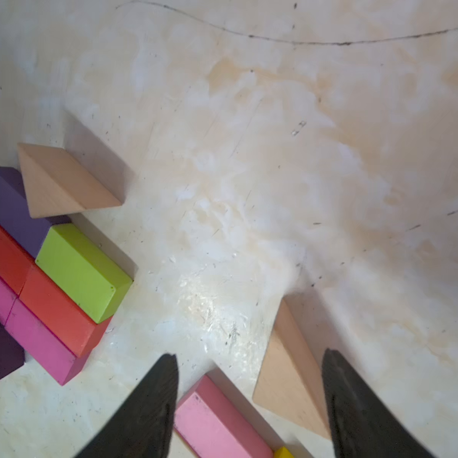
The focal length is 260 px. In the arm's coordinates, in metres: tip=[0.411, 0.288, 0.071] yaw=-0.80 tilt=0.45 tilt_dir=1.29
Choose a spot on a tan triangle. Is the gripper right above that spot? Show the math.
Tan triangle: at (288, 376)
Where the gripper would land: (272, 307)
Offset right in the picture: about 0.011 m
Offset up in the picture: about -0.026 m
Picture right, in the arm's axes = (cos(yaw), sin(yaw)) = (cos(-0.80), sin(-0.80)) = (0.697, -0.717)
Picture up, in the arm's axes = (-sin(yaw), cos(yaw)) = (0.717, 0.697)
Move = offset right * picture right + offset up * picture up = 0.011 * (0.697, -0.717) + (-0.026) * (0.717, 0.697) = (-0.011, -0.026) m
New position = tip + move = (0.411, 0.288) + (-0.011, -0.026) = (0.400, 0.262) m
Length of the move = sqrt((-0.011)^2 + (-0.026)^2) = 0.028 m
Lined up (within 0.02 m)? 0.028 >= 0.02, so no
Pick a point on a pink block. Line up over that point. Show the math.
Pink block: at (220, 424)
Where the gripper would land: (272, 307)
Offset right in the picture: about -0.028 m
Offset up in the picture: about -0.063 m
Picture right, in the arm's axes = (cos(yaw), sin(yaw)) = (cos(-0.80), sin(-0.80)) = (0.697, -0.717)
Picture up, in the arm's axes = (-sin(yaw), cos(yaw)) = (0.717, 0.697)
Move = offset right * picture right + offset up * picture up = -0.028 * (0.697, -0.717) + (-0.063) * (0.717, 0.697) = (-0.065, -0.024) m
New position = tip + move = (0.411, 0.288) + (-0.065, -0.024) = (0.346, 0.264) m
Length of the move = sqrt((-0.065)^2 + (-0.024)^2) = 0.069 m
Lined up to begin with (within 0.02 m)? 0.069 >= 0.02, so no
